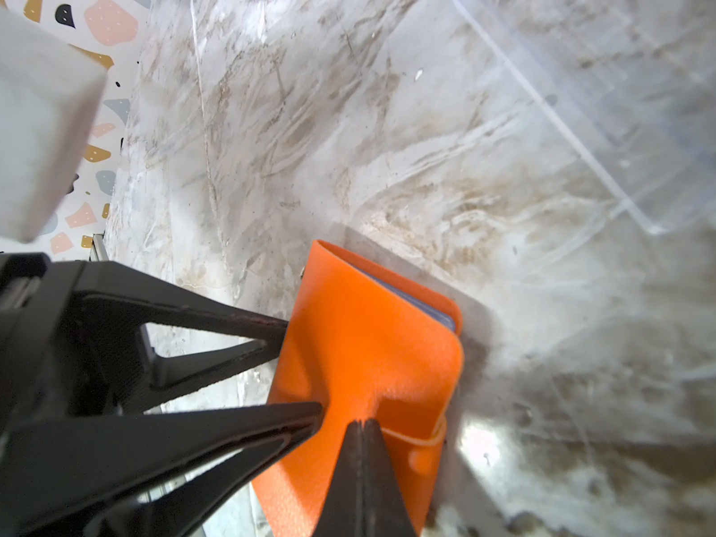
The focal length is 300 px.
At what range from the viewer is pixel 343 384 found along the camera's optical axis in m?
0.108

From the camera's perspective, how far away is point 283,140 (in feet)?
0.567

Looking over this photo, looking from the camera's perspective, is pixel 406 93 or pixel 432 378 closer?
pixel 432 378

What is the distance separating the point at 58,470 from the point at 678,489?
0.131 meters

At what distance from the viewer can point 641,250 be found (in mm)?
69

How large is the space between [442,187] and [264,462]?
110mm

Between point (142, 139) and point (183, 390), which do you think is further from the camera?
point (142, 139)

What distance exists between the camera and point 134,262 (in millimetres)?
357

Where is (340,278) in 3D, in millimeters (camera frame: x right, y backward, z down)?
(-6, -111, 3)

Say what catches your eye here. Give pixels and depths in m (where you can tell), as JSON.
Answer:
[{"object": "clear rack", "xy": [614, 139]}, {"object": "table", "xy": [312, 139], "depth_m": 0.156}, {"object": "card holder", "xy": [372, 348], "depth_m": 0.100}]

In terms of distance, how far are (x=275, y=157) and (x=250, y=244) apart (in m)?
0.051

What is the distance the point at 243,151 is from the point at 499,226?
0.177m

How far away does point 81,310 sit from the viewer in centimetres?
10.2

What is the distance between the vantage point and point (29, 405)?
72 millimetres

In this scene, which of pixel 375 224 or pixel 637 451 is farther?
pixel 375 224

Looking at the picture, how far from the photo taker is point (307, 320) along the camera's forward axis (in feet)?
0.399

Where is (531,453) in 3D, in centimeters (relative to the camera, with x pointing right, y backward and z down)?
(4.7, -8.0, 4.7)

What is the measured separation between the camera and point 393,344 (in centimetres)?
9.5
